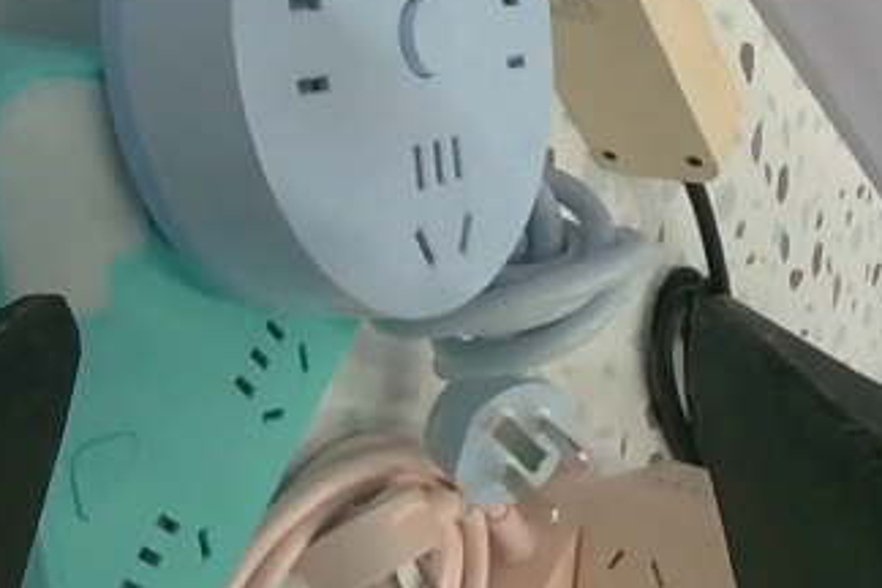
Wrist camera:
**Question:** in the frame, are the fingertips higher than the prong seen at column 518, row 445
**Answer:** Yep.

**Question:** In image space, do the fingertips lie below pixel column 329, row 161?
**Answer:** Yep.

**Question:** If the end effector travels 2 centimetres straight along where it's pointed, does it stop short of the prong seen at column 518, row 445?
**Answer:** Yep.

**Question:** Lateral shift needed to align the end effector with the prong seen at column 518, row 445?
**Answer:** Right 2.9 centimetres.

